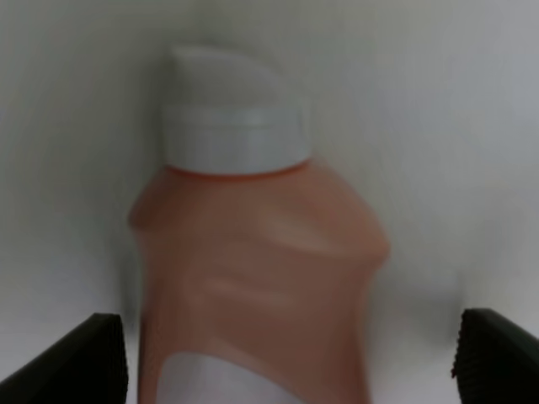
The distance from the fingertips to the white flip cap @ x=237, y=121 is 5.1 cm.
